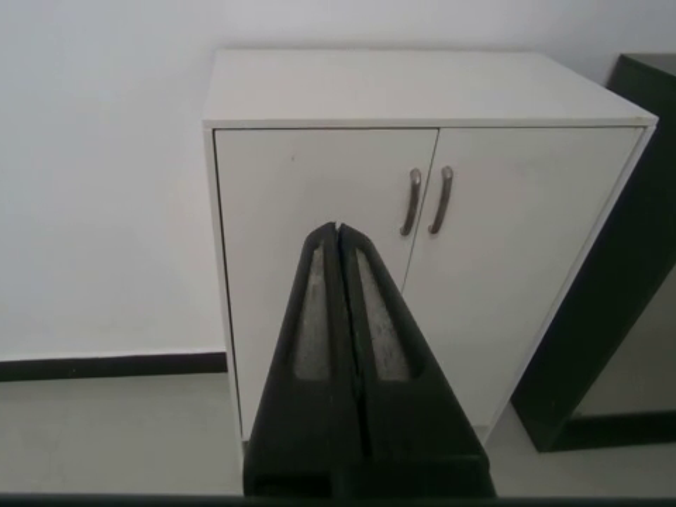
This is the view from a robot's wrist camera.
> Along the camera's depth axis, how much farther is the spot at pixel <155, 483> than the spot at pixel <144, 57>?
Roughly 26.7cm.
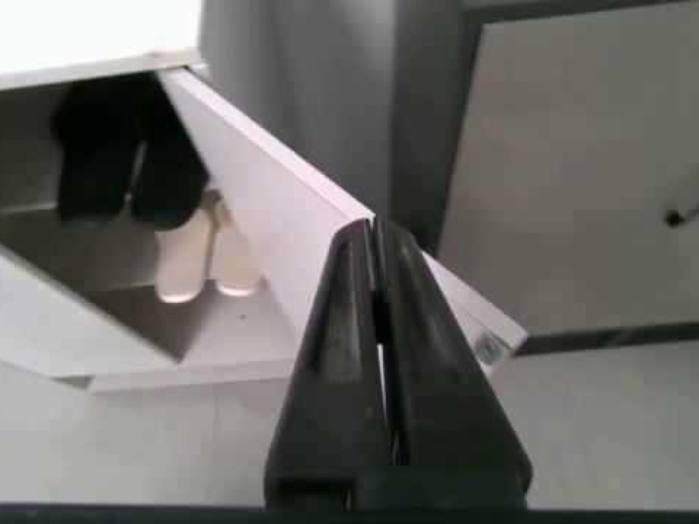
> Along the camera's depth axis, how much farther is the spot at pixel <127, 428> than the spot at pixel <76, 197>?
Roughly 56.8cm.
